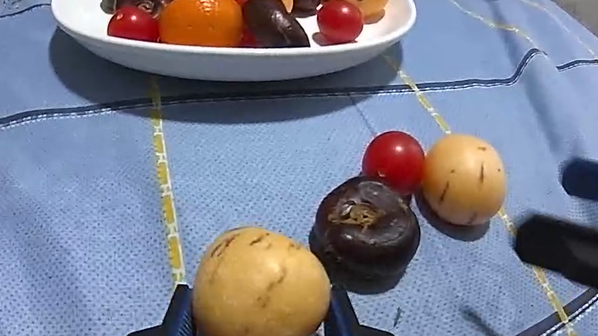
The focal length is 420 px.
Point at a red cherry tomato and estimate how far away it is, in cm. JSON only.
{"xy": [394, 160], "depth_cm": 16.5}
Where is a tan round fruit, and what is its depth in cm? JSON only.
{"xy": [262, 294], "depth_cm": 9.7}
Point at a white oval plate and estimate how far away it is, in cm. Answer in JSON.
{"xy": [130, 47], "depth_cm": 18.5}
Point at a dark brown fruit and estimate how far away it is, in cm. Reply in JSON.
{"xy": [364, 226], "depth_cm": 14.5}
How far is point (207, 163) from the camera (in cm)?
18.8
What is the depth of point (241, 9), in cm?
20.8
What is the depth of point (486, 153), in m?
0.159
